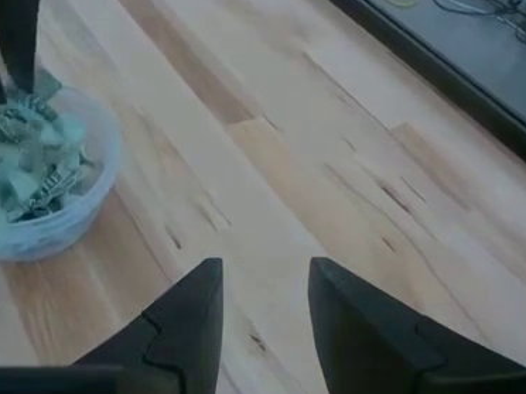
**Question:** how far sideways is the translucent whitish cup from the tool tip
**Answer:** left 98 mm

